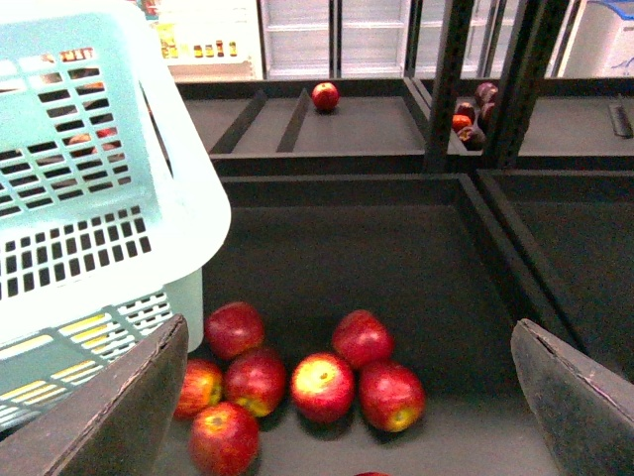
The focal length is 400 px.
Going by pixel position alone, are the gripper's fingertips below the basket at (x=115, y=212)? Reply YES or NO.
YES
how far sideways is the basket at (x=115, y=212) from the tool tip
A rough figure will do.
left: 0.22 meters
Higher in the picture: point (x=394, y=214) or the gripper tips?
point (x=394, y=214)
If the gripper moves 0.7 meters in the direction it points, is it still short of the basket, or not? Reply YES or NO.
NO
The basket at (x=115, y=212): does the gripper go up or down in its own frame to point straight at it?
down
